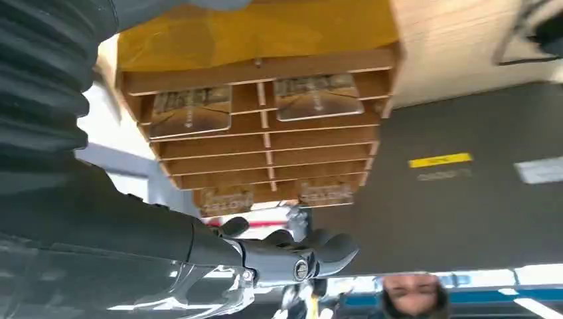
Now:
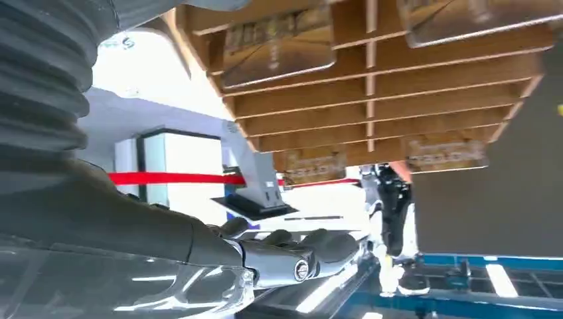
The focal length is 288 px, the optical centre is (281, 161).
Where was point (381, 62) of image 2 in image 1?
[272, 125]
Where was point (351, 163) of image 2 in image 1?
[256, 199]
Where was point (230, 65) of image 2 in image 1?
[156, 121]
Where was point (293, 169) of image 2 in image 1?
[208, 204]
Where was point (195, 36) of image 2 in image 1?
[130, 96]
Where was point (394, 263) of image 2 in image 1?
[320, 306]
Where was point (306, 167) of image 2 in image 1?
[220, 202]
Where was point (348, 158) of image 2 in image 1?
[254, 196]
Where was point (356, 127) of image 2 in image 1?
[260, 171]
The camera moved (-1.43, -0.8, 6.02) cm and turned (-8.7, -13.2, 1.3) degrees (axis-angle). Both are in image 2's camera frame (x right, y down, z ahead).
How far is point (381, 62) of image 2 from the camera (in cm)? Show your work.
Match in image 1: (272, 125)
Lens distortion: small
With the camera's turn undone = (272, 125) rotated by (8.7, 13.2, -1.3) degrees = (339, 77)
Parallax in x = 339 - 381 = -42 px
Pixels from centre = 339 - 281 = 58 px
Depth = (focal length * move right - pixels from centre * move ahead) / parallax = (288 * (-1.43) - 58 * 6.02) / (-42) = (-411.84 - 349.16) / (-42) = -761 / (-42) = 18.1 cm
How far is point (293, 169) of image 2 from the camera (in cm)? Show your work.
Match in image 1: (208, 204)
Lens distortion: small
With the camera's turn undone = (208, 204) rotated by (8.7, 13.2, -1.3) degrees = (277, 160)
Parallax in x = 277 - 293 = -16 px
Pixels from centre = 277 - 281 = -4 px
Depth = (focal length * move right - pixels from centre * move ahead) / parallax = (288 * (-1.43) - (-4) * 6.02) / (-16) = (-411.84 - (-24.08)) / (-16) = -387.76 / (-16) = 24.2 cm
